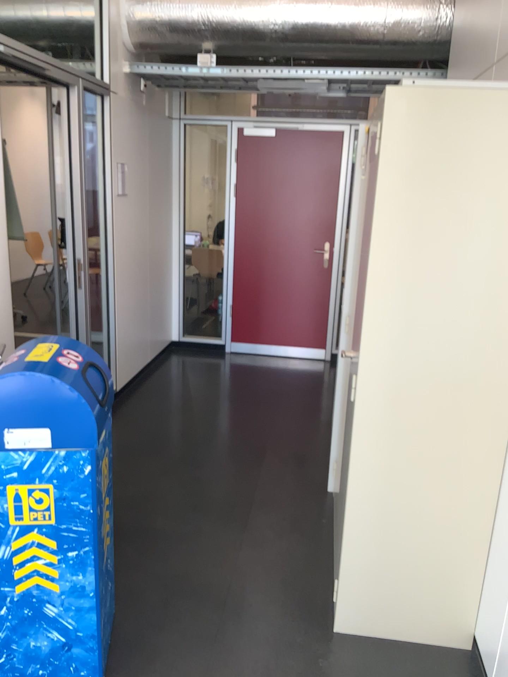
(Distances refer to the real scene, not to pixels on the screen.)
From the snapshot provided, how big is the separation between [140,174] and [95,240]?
863 mm

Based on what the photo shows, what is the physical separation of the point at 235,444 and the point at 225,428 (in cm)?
26

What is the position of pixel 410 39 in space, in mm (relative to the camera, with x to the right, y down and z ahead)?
(986, -1888, 3627)

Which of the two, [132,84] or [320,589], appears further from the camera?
[132,84]

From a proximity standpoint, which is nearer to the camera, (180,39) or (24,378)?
(24,378)

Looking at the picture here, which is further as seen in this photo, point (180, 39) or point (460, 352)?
point (180, 39)

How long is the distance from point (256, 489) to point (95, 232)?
2057 millimetres

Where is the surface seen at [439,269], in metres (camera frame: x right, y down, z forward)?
(0.57, -0.21, 1.77)

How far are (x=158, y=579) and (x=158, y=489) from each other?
0.73m

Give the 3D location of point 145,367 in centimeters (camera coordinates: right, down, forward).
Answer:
(-94, 27, 488)

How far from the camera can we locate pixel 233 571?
2.42 m

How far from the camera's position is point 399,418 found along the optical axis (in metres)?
1.90

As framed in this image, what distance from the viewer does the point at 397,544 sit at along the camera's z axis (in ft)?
6.63

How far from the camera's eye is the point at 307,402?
441 centimetres

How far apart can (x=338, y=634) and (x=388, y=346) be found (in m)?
1.11

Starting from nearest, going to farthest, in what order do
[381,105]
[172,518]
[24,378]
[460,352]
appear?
[24,378]
[381,105]
[460,352]
[172,518]

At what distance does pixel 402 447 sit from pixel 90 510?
3.36 feet

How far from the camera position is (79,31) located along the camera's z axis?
12.5 feet

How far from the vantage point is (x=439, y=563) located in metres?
2.02

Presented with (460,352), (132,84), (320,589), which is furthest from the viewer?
(132,84)

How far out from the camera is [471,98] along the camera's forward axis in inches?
64.3

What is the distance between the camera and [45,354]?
1711 millimetres

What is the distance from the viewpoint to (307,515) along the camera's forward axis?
2.86 metres
